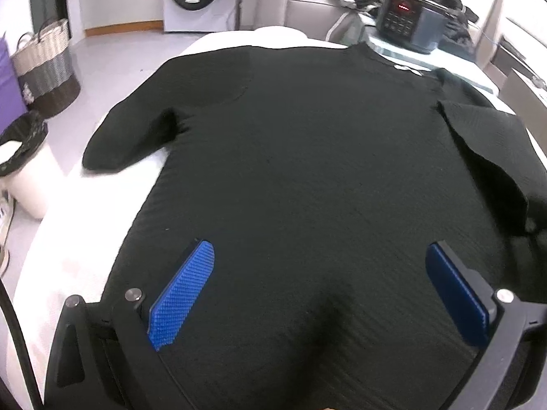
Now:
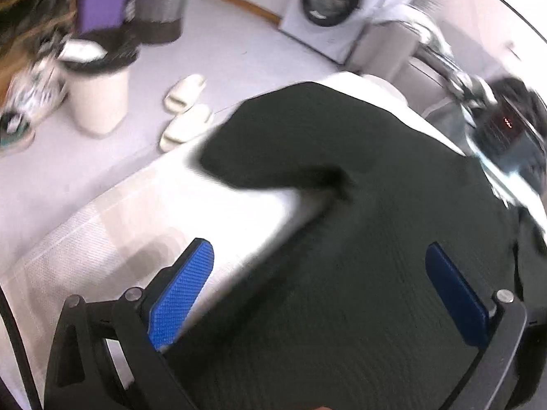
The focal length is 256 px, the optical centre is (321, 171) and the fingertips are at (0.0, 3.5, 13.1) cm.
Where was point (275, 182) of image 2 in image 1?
[145, 148]
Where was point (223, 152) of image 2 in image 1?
[99, 149]
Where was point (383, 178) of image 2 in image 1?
[248, 101]
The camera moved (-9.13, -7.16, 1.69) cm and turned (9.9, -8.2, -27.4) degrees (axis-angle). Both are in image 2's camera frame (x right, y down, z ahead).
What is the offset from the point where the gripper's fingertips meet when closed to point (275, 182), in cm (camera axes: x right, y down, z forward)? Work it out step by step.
Same point in image 1: (145, 148)
Lens distortion: too large to triangulate
Estimated depth ≈ 23.7 cm
Right of the camera = (x - centre x) * depth / focal length = (275 - 321) * 23.7 / 256 = -4.3 cm
Down from the camera = (y - centre y) * depth / focal length = (182 - 171) * 23.7 / 256 = 1.0 cm
Offset = (right, down, depth) - fingertips = (-4.3, 1.0, 23.7) - (0.0, 3.5, 13.1) = (-4.3, -2.5, 10.6) cm
Would closing now pinch that exact spot? no
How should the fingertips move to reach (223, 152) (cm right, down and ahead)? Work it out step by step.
Same point in image 1: (99, 149)
Lens distortion: too large to triangulate
Estimated depth ≈ 22.8 cm
Right of the camera ≈ -9.3 cm
Down from the camera ≈ -1.8 cm
Offset = (right, down, depth) - fingertips = (-9.3, -1.8, 22.8) - (0.0, 3.5, 13.1) = (-9.3, -5.3, 9.7) cm
Would closing now pinch that exact spot? no
